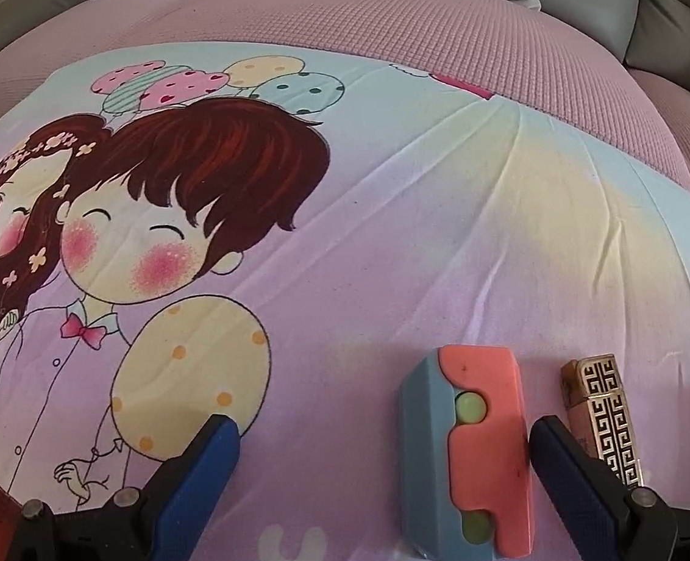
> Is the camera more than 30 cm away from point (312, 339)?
no
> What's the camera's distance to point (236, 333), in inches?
Its depth is about 5.2 in.
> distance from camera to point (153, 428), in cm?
Point (153, 428) sits about 11.2 cm away.
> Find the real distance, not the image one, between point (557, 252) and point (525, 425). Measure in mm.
95 mm
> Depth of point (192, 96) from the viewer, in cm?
That's 21.3 cm.
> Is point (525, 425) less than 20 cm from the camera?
yes
